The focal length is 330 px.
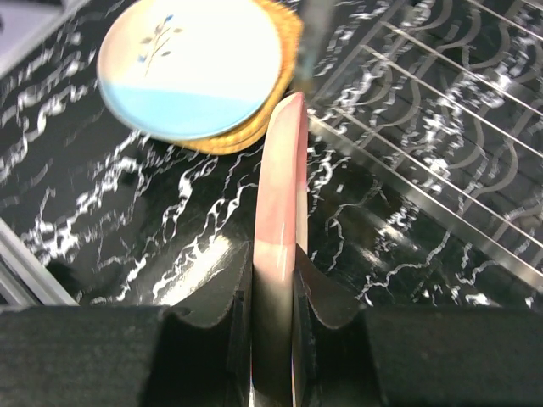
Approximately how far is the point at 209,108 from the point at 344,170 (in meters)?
0.168

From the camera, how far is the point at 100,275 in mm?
373

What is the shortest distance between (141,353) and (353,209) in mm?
356

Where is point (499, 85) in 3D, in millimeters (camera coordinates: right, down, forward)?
(274, -149, 401)

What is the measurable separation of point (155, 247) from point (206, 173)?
10.3 cm

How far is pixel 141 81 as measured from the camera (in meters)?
0.374

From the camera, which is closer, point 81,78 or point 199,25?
point 199,25

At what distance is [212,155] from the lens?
402mm

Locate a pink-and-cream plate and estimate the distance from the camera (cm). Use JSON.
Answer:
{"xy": [282, 170], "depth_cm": 12.4}

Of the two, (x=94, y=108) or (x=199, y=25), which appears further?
(x=94, y=108)

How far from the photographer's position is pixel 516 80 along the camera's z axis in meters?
0.401

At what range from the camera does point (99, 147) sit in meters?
0.415

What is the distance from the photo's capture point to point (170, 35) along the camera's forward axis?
38.9 centimetres

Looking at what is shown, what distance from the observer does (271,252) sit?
0.113 meters

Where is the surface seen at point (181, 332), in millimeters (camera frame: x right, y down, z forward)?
(-12, 16, 41)

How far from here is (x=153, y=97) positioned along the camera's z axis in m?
0.367

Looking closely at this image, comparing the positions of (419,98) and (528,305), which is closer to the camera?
(528,305)

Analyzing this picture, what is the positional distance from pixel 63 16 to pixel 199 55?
0.262 m
